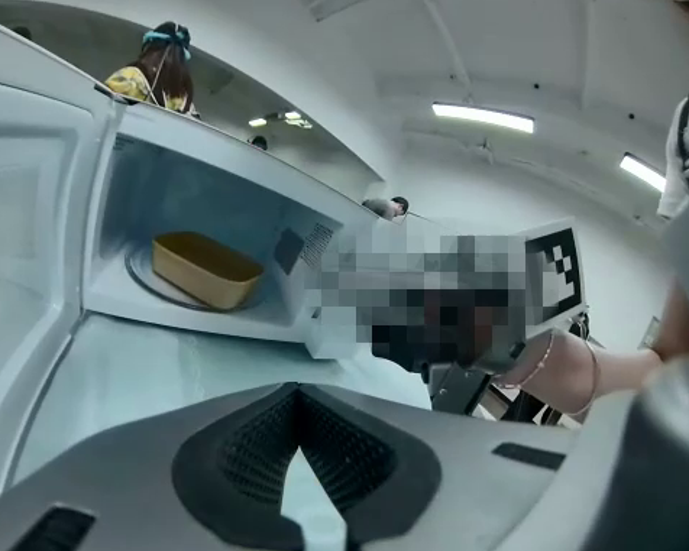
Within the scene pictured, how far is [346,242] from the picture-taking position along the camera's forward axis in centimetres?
31.1

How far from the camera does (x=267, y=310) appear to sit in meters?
0.333

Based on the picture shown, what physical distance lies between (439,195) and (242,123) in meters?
4.881

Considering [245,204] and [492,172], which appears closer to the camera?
[245,204]

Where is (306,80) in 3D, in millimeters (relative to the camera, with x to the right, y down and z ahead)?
(-382, -2577, 2293)

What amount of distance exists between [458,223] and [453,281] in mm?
3803

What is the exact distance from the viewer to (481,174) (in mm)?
3234

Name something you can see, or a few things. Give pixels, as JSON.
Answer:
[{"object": "round glass plate", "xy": [144, 282]}]

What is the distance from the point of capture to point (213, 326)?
26.0 centimetres

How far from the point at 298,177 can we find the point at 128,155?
0.700 feet

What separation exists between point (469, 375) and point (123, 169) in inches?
16.27

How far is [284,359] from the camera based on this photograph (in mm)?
328

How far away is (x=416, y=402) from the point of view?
413mm

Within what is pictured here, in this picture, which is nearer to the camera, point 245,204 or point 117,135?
point 117,135

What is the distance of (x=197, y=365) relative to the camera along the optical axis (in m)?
0.223

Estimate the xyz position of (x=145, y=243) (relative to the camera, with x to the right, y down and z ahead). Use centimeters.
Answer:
(-35.0, -6.0, 28.9)

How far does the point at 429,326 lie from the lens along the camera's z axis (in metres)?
0.149

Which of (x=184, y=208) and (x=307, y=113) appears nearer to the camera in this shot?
(x=184, y=208)
